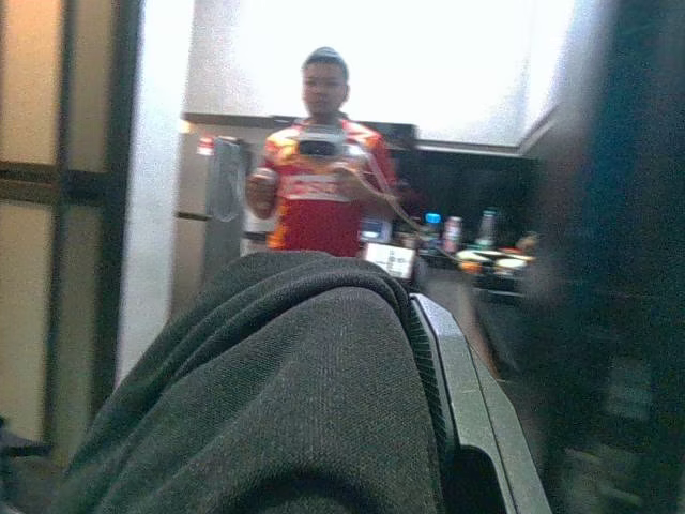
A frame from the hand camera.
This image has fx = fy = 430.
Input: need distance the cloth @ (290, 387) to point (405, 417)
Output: 19 millimeters
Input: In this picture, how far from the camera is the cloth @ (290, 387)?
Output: 70 millimeters
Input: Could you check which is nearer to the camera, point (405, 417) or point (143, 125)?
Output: Point (405, 417)
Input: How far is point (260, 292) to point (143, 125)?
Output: 1220 millimeters
